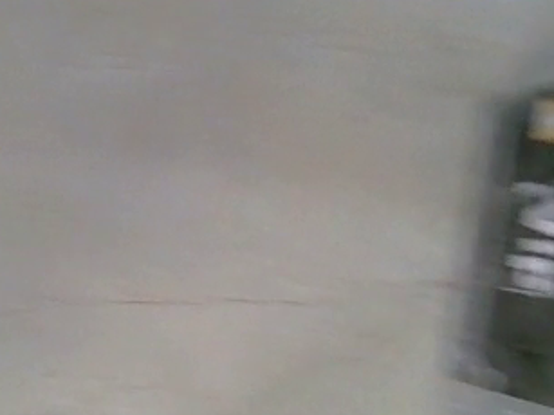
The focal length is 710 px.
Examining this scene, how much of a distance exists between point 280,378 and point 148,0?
134mm

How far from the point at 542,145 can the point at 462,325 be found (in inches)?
2.29

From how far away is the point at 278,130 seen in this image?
235 mm

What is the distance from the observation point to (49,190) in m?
0.236

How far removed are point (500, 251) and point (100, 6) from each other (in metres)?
0.153

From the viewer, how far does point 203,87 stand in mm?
238

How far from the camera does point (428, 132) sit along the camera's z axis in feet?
0.765

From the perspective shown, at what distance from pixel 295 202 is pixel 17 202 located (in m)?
0.095

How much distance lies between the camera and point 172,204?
234 mm

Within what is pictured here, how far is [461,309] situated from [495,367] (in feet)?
0.080

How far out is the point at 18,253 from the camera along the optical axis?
23.3 cm

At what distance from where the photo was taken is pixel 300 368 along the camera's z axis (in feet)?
0.739

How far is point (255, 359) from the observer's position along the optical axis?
0.226 meters

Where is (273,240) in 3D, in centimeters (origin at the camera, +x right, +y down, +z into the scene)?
(-0.2, 1.1, 23.1)

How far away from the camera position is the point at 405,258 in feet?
0.749

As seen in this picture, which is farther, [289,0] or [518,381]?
[289,0]

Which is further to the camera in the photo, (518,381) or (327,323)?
(327,323)

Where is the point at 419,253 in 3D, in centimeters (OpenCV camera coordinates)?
(4.3, 1.4, 22.9)

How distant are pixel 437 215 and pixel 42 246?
12.9 cm

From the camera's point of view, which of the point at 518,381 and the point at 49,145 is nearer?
the point at 518,381

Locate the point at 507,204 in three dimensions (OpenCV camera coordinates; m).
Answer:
(0.065, -0.001, 0.214)
